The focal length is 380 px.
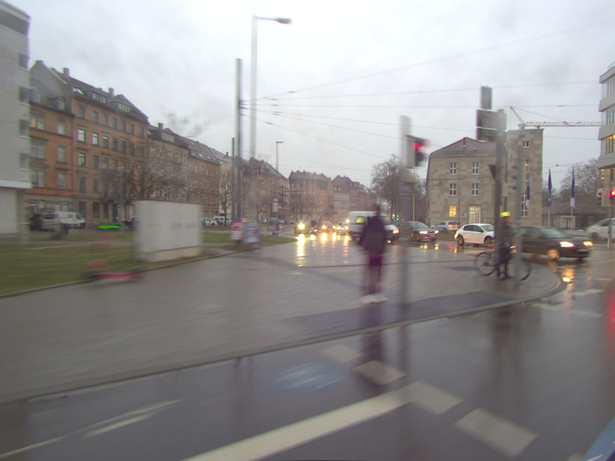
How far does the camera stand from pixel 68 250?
52.3 feet

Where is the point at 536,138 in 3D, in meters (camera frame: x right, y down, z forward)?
(36.29, -14.05, 58.90)

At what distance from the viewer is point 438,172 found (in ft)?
213

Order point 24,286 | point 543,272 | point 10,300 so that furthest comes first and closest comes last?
point 543,272 > point 24,286 > point 10,300

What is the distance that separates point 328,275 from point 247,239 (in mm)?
7576

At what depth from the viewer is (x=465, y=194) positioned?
64.2 metres

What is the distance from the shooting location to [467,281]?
31.8 feet

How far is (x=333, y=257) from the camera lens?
14538 mm

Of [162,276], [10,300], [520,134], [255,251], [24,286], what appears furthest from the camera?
[520,134]

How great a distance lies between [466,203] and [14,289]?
214 ft

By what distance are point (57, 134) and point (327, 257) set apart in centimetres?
5510

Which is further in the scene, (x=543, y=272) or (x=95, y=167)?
(x=95, y=167)

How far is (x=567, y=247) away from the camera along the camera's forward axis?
15.8 metres

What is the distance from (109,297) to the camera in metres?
6.93

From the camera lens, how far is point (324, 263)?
1239 centimetres

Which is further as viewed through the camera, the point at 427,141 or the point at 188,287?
the point at 188,287

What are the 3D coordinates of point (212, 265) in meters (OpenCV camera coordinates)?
(-2.74, 0.97, 11.23)

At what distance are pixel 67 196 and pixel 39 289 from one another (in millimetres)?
56990

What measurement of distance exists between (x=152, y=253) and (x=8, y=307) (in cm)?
544

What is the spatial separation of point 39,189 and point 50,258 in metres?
47.7

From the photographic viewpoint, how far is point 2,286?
25.1ft

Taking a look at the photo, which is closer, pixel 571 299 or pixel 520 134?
pixel 571 299

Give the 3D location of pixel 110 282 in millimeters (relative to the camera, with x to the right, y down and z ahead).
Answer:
(-4116, 1060, 8214)
